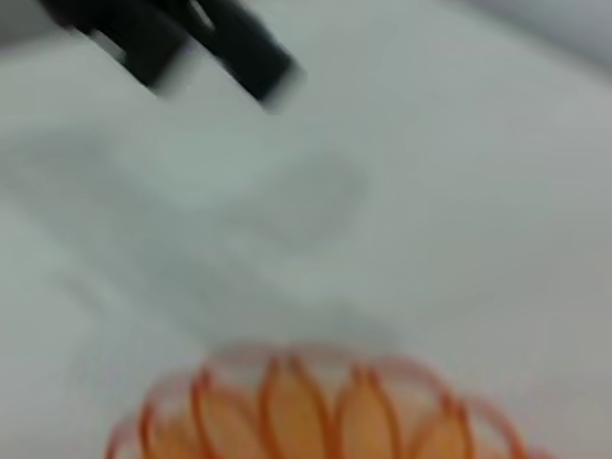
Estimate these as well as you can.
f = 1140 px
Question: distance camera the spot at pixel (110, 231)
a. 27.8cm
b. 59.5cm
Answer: b. 59.5cm

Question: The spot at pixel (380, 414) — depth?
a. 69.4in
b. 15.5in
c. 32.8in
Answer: b. 15.5in

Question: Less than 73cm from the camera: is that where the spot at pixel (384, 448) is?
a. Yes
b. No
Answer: a. Yes

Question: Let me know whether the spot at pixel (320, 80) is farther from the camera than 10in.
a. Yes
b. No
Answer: a. Yes

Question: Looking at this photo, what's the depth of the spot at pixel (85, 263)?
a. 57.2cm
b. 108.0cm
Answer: a. 57.2cm

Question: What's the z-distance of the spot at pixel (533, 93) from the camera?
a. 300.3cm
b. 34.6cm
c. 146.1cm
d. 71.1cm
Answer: d. 71.1cm

